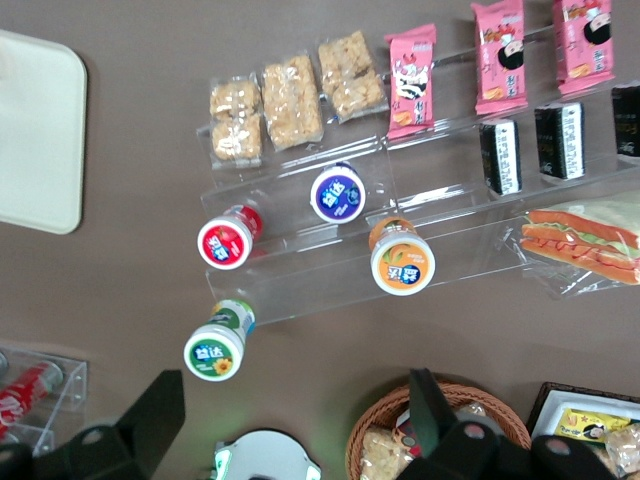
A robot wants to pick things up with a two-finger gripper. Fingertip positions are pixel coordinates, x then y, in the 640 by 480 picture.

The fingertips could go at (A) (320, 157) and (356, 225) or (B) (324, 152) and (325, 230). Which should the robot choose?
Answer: B

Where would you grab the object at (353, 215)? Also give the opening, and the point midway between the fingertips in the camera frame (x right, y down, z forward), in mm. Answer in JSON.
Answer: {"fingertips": [[311, 218], [367, 165]], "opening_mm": 82, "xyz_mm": [15, -52, 412]}

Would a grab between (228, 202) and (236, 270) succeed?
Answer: Yes

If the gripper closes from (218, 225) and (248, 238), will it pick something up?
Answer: No

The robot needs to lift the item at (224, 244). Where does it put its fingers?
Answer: [[206, 212], [256, 261]]

